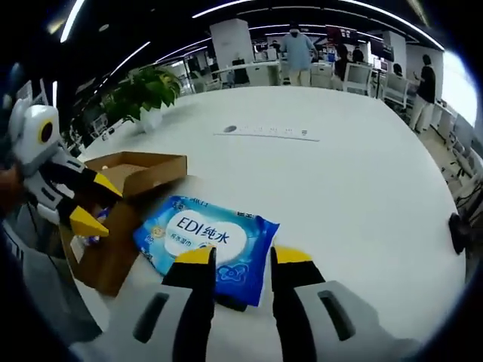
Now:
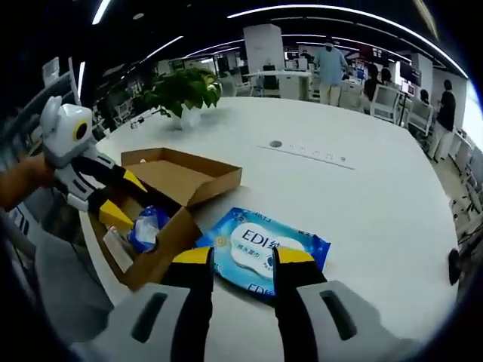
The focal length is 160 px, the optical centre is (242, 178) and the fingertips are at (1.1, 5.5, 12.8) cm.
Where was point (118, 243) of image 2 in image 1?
[80, 247]
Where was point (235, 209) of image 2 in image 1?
[174, 197]
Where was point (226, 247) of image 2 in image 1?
[163, 238]
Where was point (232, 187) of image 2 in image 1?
[178, 177]
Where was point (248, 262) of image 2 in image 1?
[179, 251]
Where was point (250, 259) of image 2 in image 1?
[182, 248]
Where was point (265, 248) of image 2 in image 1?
[198, 235]
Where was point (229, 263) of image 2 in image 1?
[162, 254]
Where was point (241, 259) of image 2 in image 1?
[172, 248]
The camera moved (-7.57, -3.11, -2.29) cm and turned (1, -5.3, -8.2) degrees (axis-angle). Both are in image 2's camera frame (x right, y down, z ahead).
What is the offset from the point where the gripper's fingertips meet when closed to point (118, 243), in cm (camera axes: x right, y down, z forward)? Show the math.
Match in image 1: (80, 247)
Lens distortion: large, but it has little effect on this depth
Without the rotation = (80, 247) rotated by (-1, 5.3, 8.2) degrees = (99, 223)
Disparity in y = 223 - 243 = -20 px
Pixels from centre = 223 - 178 = 45 px
Depth = (focal length * move down - pixels from centre * move ahead) / disparity = (160 * (-3.11) - 45 * (-2.29)) / (-20) = (-497.6 - (-103.05)) / (-20) = -394.55 / (-20) = 19.7 cm
Right of the camera ≈ -21.7 cm
Down from the camera ≈ 11.4 cm
From the fingertips = (right, down, depth) - fingertips = (-21.7, 11.4, 19.7) - (1.1, 5.5, 12.8) = (-22.8, 5.9, 6.9) cm
Would the fingertips close on that exact spot? no
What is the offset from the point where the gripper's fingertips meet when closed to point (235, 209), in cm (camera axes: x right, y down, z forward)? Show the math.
Match in image 1: (174, 197)
Lens distortion: too large to triangulate
Depth by eye ≈ 26.3 cm
Right of the camera = (x - centre x) * depth / focal length = (235 - 242) * 26.3 / 160 = -1.2 cm
Down from the camera = (y - centre y) * depth / focal length = (209 - 178) * 26.3 / 160 = 5.1 cm
From the fingertips = (right, down, depth) - fingertips = (-1.2, 5.1, 26.3) - (1.1, 5.5, 12.8) = (-2.3, -0.4, 13.5) cm
Would the fingertips close on that exact spot? no
